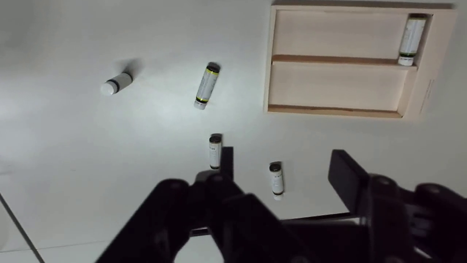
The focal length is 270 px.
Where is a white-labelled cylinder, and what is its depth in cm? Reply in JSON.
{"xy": [412, 38], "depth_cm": 43.0}
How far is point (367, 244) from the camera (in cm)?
8.4
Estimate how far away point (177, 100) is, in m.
0.508
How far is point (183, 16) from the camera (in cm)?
44.8
